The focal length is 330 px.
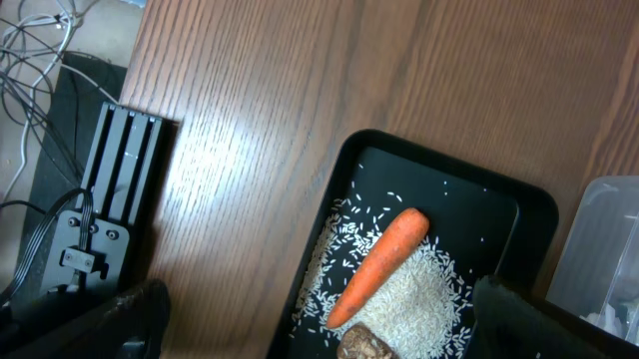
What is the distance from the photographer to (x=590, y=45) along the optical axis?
294mm

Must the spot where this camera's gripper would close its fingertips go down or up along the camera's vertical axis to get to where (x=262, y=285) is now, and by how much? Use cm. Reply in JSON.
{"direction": "down", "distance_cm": 6.9}

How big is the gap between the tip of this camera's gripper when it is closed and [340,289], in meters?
0.224

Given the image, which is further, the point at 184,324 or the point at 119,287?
the point at 184,324

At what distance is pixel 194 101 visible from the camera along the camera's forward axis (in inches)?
12.23

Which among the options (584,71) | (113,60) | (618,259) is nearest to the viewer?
(618,259)

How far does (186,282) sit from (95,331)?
10.93 inches

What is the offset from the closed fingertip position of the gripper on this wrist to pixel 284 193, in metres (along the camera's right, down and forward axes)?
(-0.035, -0.021, 0.216)

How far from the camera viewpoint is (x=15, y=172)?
1.136 meters

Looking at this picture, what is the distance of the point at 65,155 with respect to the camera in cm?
112.8

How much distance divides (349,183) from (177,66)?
0.200 metres

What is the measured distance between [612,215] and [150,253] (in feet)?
1.370

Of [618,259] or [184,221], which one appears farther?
[184,221]

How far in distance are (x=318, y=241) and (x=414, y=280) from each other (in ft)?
0.316

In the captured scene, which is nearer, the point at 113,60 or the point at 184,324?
the point at 184,324

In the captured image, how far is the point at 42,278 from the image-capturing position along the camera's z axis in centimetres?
27.3

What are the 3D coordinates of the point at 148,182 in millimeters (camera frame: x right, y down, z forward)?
(-161, 3, 299)

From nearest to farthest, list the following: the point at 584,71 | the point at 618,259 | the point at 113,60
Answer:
the point at 618,259, the point at 584,71, the point at 113,60

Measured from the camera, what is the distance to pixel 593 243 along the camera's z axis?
0.895 feet

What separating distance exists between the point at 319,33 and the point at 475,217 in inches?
8.88

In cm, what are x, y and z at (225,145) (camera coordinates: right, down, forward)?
(-9.3, -3.4, 31.1)

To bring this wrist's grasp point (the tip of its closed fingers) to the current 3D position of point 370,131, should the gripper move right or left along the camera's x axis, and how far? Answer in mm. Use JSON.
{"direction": "right", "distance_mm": 41}

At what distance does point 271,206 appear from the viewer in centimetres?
31.2

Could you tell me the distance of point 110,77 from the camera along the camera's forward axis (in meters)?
1.108

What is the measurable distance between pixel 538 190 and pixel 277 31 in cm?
26.9

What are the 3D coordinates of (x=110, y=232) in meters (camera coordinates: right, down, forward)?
(-0.192, 0.048, 0.291)

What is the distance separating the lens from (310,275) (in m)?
0.309
